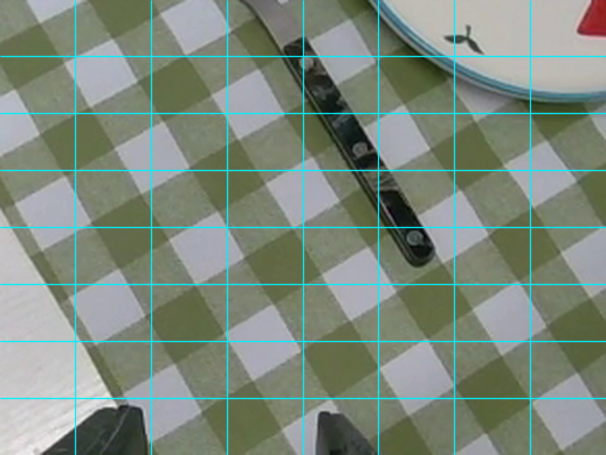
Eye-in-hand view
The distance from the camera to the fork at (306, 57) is 37.8 cm.
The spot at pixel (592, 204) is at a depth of 38.3 cm.
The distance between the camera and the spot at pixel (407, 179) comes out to 37.7 cm.
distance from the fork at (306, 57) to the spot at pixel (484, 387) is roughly 16.6 cm
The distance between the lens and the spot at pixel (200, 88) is 37.8 cm.
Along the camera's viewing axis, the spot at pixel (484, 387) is 35.3 cm out.
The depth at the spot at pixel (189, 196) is 36.3 cm.
